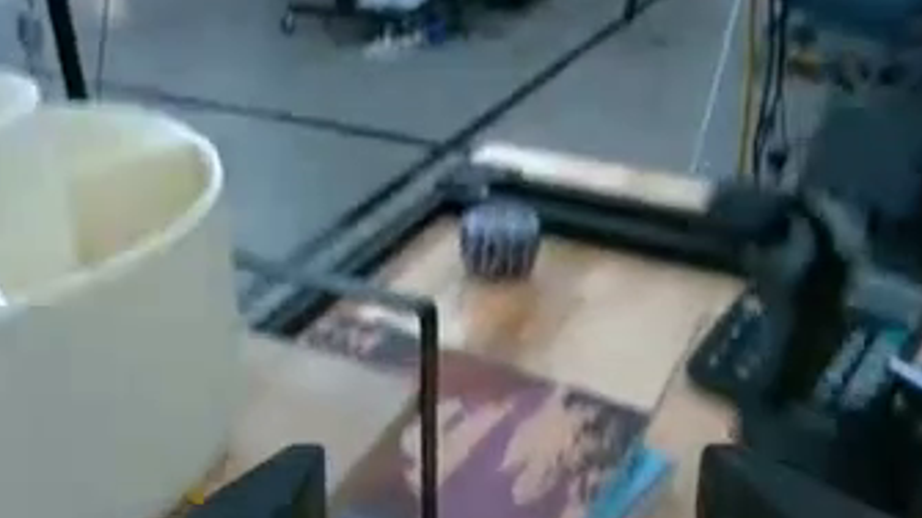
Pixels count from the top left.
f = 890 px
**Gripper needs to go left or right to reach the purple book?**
Right

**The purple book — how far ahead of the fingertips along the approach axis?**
Approx. 33.2 cm

